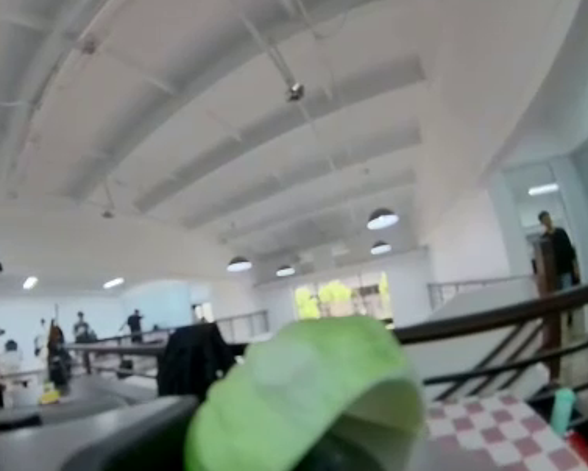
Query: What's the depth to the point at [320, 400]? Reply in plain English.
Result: Looks like 0.06 m.
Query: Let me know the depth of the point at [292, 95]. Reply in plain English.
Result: Looks like 2.04 m.
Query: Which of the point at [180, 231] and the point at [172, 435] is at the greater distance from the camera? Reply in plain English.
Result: The farther one is the point at [180, 231].
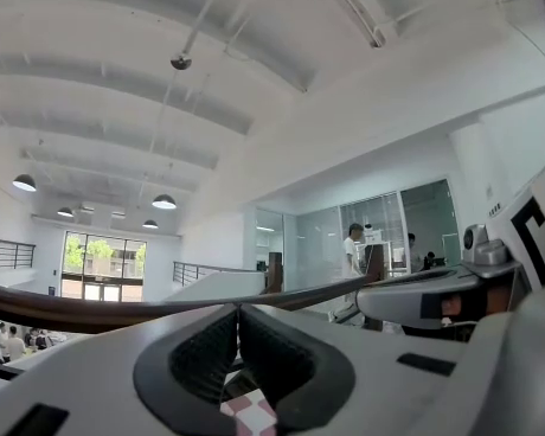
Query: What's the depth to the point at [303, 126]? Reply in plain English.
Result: Looks like 2.40 m.
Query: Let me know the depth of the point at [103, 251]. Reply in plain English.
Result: Looks like 4.17 m.
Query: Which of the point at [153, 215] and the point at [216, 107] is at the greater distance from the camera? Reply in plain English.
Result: The farther one is the point at [153, 215].
